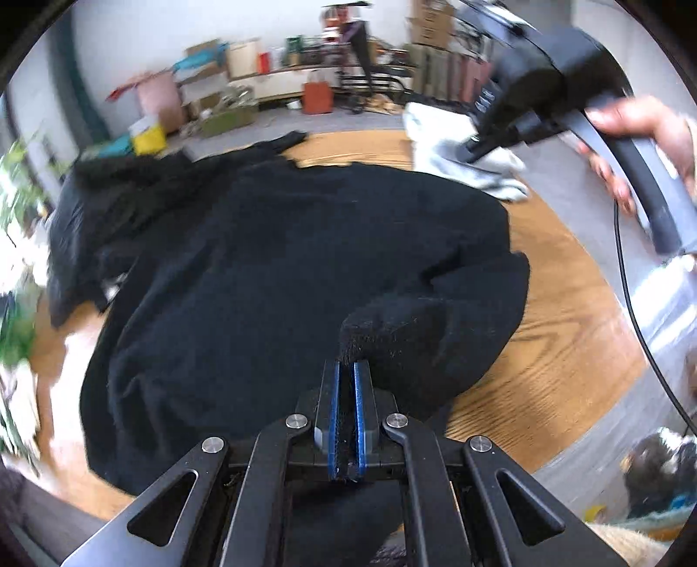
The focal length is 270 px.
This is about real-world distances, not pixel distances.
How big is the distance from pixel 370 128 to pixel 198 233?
1684 millimetres

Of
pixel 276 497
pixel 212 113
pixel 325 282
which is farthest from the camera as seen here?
pixel 212 113

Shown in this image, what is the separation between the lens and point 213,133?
5.307 feet

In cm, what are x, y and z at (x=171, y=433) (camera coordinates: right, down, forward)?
(-15.7, 12.2, 18.6)

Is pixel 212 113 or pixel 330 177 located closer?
pixel 330 177

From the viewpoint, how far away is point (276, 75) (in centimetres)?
158.7

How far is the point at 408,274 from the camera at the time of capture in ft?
0.931

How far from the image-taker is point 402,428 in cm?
7.5

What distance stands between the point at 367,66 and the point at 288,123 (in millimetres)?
807

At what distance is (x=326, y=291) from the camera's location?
0.275 meters

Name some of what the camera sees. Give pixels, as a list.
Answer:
- black sleeve (392, 323)

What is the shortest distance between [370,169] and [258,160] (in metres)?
0.188

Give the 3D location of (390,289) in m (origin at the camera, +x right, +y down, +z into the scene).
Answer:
(0.047, -0.009, 0.274)

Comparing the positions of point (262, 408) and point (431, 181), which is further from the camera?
point (431, 181)

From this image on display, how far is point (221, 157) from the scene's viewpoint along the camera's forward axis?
1.200 feet

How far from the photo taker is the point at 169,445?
0.179 m

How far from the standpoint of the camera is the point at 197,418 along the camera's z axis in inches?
7.90

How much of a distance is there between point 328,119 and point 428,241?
186.3 cm
